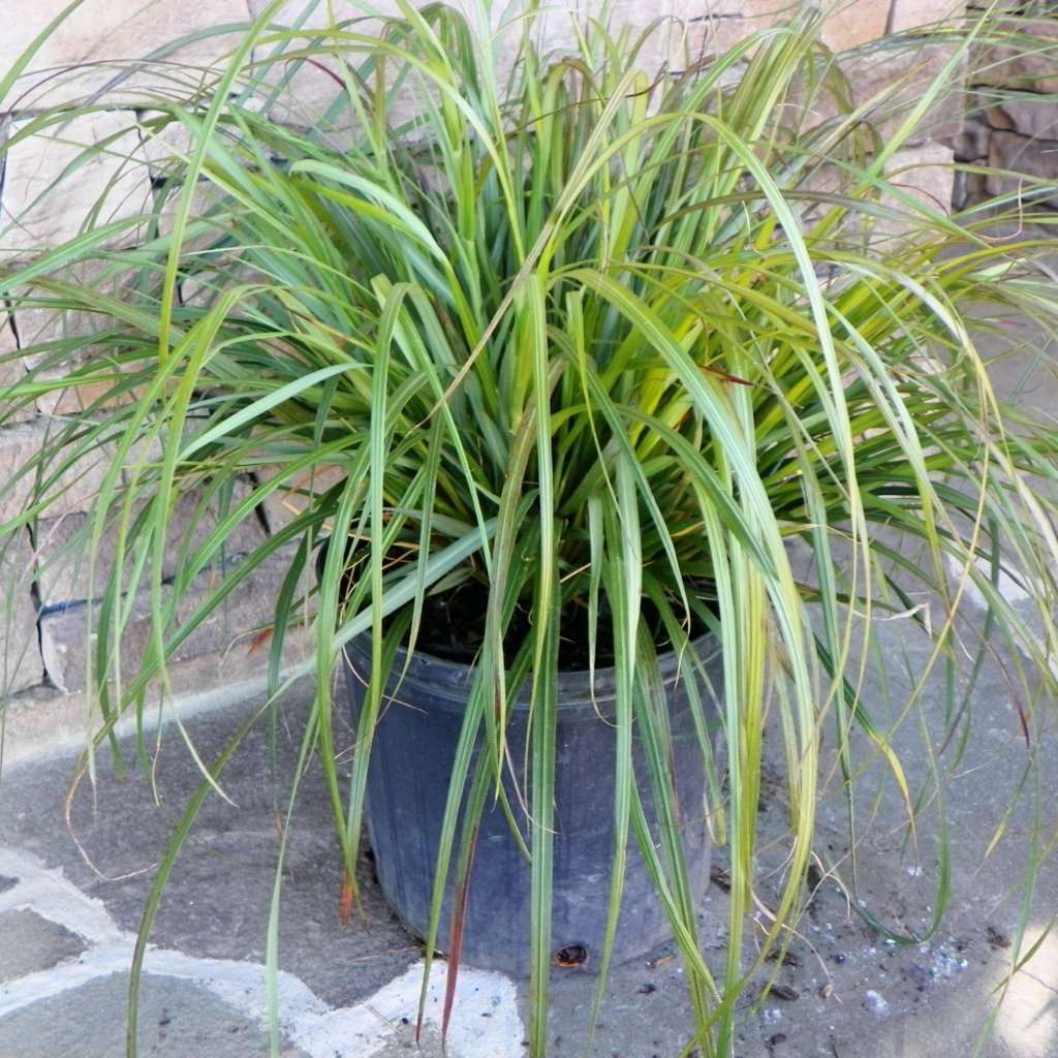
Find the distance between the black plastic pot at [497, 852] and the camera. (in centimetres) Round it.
Approximately 150 centimetres.
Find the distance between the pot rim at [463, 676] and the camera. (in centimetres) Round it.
Approximately 140 centimetres.
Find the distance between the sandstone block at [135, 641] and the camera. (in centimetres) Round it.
Approximately 183 centimetres.
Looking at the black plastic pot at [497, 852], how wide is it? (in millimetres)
Approximately 261 millimetres.
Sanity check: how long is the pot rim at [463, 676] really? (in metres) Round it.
Approximately 0.25 metres.
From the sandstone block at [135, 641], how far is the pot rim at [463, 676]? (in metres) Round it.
Approximately 0.53 metres.
